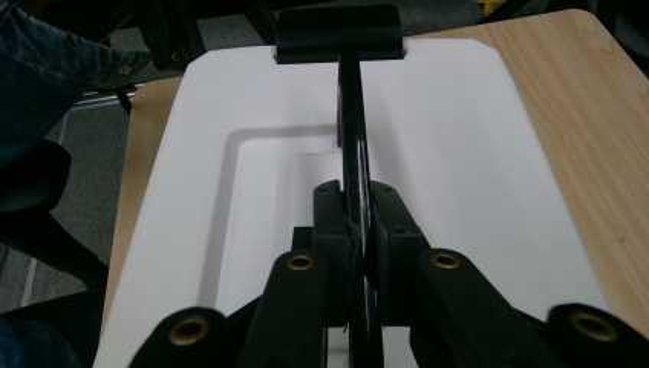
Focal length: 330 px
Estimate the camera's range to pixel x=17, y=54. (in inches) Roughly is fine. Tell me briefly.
9 inches, roughly.
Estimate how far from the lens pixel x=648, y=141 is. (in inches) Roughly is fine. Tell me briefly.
13 inches.
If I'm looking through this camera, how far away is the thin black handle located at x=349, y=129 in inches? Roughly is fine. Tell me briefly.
Maybe 4 inches.
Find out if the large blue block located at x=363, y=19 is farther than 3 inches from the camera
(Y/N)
I don't see any large blue block in this image.
